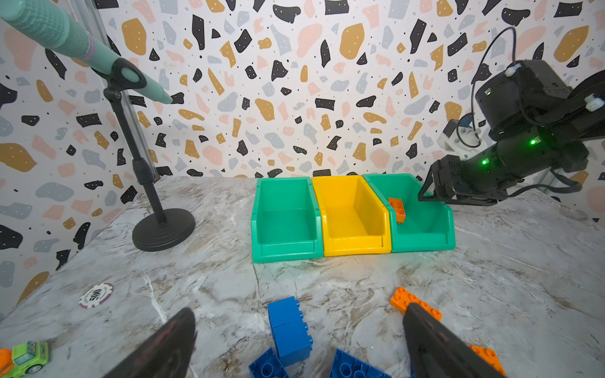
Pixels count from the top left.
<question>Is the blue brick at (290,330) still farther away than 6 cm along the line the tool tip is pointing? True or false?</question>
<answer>True</answer>
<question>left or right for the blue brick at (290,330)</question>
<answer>Left</answer>
